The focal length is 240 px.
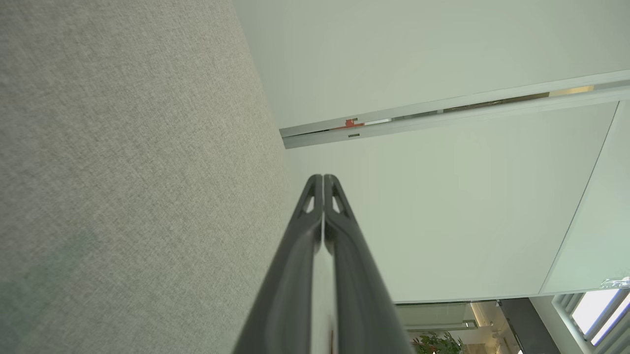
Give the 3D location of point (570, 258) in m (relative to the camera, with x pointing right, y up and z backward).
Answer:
(1.005, -0.352, -0.894)

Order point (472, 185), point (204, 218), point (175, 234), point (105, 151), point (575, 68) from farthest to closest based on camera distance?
point (472, 185) > point (575, 68) > point (204, 218) > point (175, 234) > point (105, 151)

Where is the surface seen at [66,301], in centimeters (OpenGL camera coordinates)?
(-12.4, -6.6, -11.2)

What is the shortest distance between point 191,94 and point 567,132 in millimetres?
954

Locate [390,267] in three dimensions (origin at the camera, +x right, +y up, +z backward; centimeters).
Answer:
(33.2, -43.4, -105.9)

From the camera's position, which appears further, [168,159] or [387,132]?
[387,132]

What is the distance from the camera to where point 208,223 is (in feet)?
0.706

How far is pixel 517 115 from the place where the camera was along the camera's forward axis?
65.8 cm

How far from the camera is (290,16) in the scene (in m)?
0.597

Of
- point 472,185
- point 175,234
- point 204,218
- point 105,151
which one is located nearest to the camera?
point 105,151

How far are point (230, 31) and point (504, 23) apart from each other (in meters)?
0.633

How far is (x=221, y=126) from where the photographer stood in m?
0.253

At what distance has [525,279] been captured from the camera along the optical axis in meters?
1.009

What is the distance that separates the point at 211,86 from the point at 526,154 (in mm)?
882

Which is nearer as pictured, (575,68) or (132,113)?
(132,113)

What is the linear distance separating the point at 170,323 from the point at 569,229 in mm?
1228

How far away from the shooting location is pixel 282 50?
25.25 inches

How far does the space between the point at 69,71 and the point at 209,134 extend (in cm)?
11.4

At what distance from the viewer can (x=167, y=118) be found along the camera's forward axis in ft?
0.610

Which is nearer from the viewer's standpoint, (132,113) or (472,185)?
(132,113)

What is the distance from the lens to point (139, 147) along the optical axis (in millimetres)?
160

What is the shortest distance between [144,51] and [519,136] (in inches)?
35.04

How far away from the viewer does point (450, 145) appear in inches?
28.67
